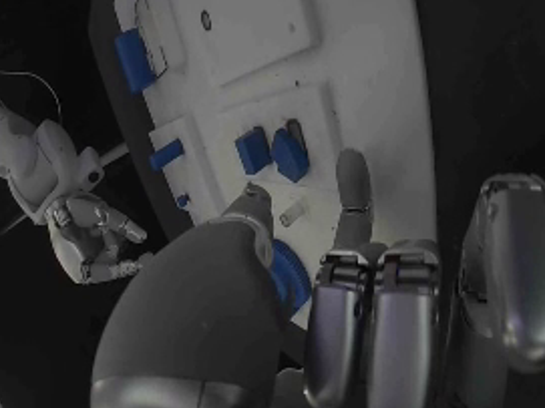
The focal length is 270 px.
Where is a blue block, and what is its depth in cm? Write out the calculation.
Pixel: (290, 155)
Edges: (274, 142), (305, 173)
Size in pixels = √((305 - 274)² + (173 - 142)²) = 44 px
Real size ≈ 2.5 cm
Distance = focal length · real size / size in pixels = 270 · 2.5 / 44 = 15.3 cm
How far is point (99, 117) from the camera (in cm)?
127.9
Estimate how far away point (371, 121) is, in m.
0.132
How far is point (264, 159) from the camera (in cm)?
18.6
